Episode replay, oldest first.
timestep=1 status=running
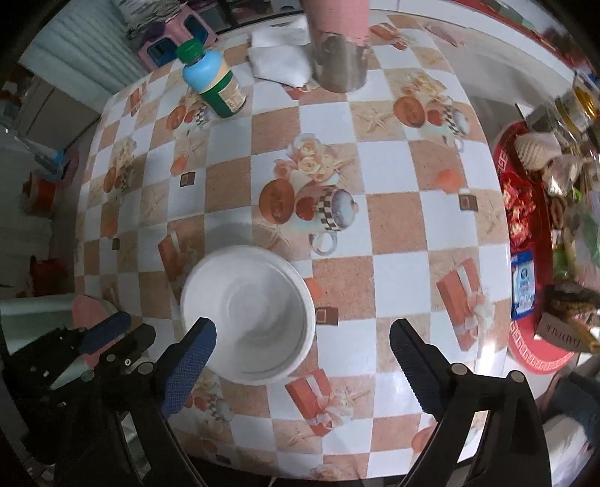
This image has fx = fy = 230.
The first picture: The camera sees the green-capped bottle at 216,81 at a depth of 18.9cm.
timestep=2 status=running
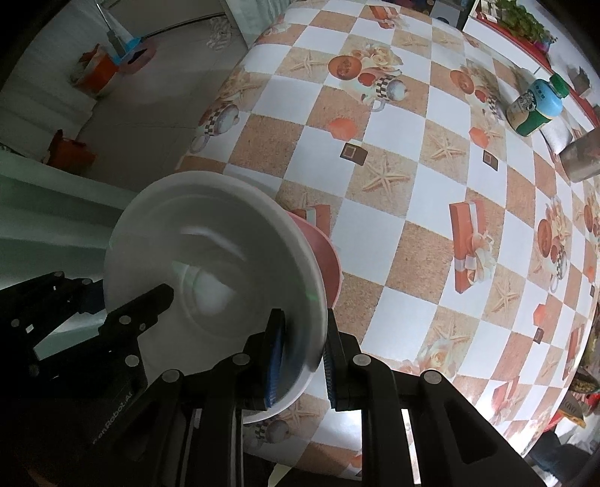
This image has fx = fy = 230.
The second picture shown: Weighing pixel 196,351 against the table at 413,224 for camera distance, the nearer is pixel 196,351.
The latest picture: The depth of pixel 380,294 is 19.9cm.
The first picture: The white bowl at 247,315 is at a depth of 24.1cm.
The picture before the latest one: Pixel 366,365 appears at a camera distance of 22.0cm.
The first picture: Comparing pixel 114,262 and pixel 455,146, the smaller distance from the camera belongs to pixel 455,146.
